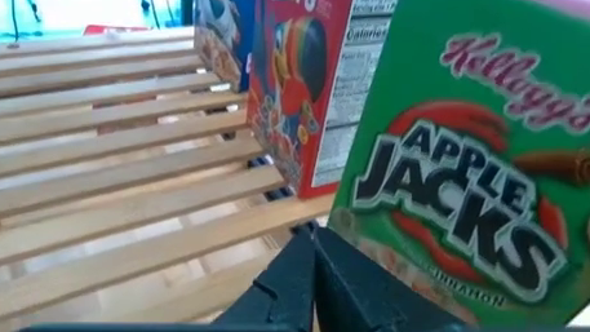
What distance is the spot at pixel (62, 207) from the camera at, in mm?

186 mm

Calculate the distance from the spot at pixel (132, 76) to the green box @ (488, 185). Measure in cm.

25.0 cm

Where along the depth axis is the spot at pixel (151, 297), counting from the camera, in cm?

15.2 cm

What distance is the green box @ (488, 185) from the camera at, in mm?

97 mm

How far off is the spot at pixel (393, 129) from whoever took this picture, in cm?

11.7 cm

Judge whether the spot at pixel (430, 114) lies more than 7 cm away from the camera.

yes

